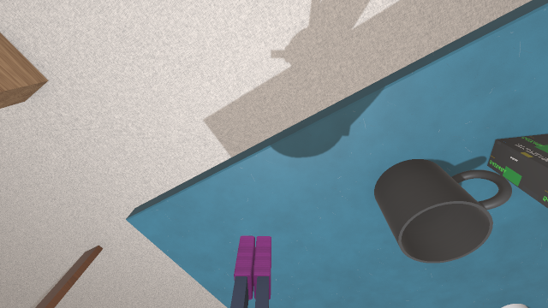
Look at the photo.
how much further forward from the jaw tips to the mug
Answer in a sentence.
In the pointing direction, the distance still to close between the jaws and the mug is 12 cm.
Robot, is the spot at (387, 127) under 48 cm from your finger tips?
yes
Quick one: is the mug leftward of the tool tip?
no
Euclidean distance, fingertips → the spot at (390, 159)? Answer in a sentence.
The gap between the jaw tips and the spot at (390, 159) is about 23 cm.
